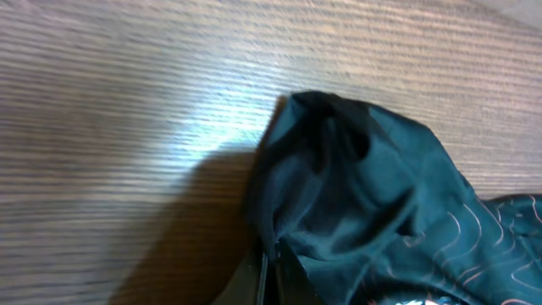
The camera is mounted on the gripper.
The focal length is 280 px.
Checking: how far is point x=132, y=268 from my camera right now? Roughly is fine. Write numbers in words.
One hundred thirty-six millimetres
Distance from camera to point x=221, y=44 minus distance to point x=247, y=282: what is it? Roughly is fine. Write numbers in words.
Eighty-eight millimetres
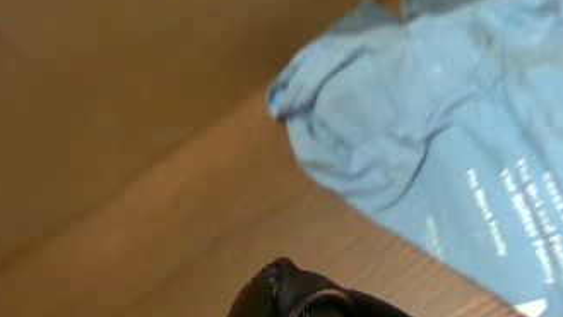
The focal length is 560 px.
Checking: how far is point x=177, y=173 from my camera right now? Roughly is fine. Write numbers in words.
Seven hundred forty-nine millimetres
